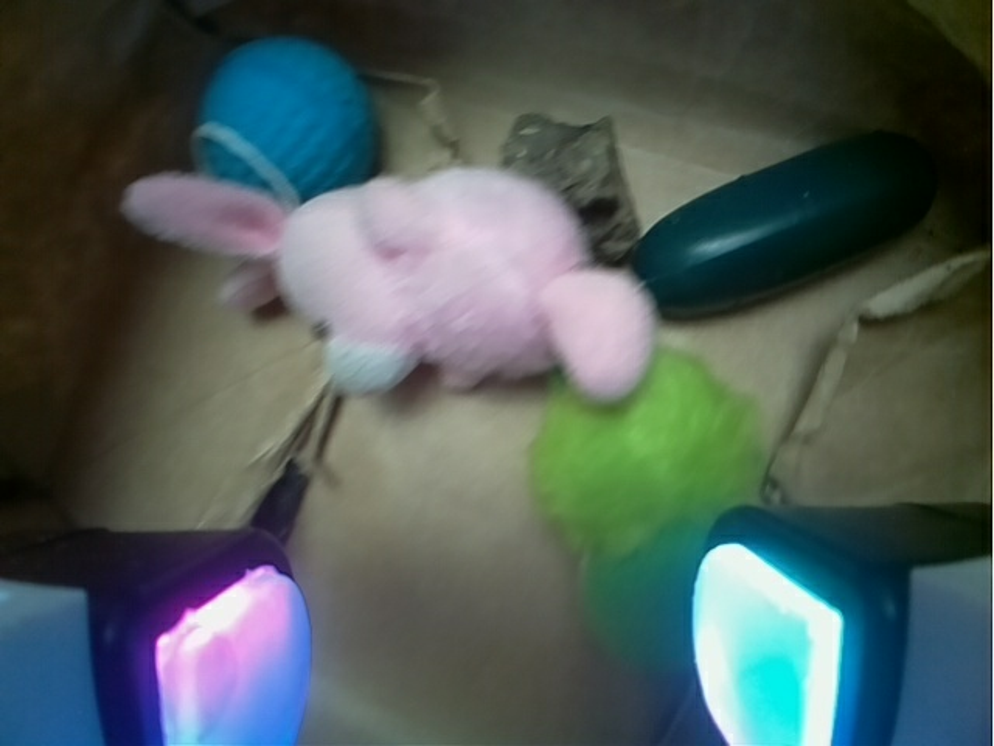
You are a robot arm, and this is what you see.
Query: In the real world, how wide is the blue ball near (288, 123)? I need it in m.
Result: 0.039 meters
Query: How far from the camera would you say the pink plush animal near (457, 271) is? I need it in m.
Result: 0.089 meters
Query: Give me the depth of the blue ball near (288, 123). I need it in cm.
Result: 10.7 centimeters
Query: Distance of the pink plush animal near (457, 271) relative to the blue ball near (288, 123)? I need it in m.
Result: 0.055 meters
